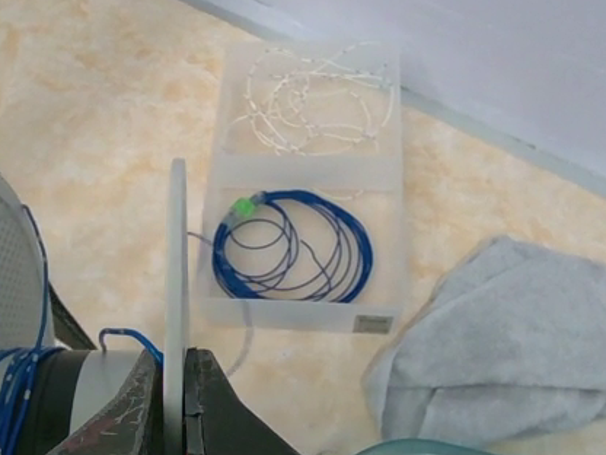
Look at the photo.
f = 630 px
point x=340, y=401 camera range:
52.4 cm
depth to point x=120, y=117:
68.1 cm
direct distance point x=340, y=401–point x=372, y=242:
15.1 cm
depth of point x=396, y=331:
55.3 cm
